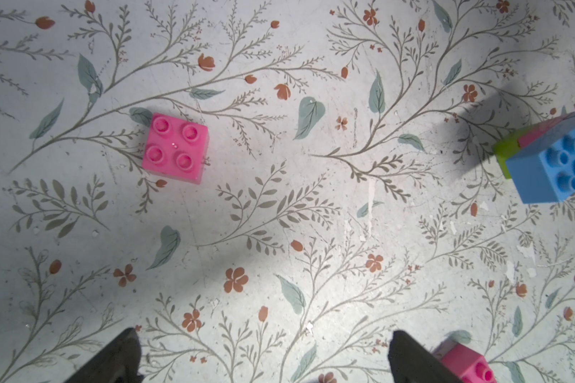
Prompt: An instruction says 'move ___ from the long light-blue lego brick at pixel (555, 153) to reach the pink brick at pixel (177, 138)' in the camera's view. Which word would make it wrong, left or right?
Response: Right.

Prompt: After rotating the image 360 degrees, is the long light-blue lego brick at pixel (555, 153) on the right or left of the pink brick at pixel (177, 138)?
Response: Right.

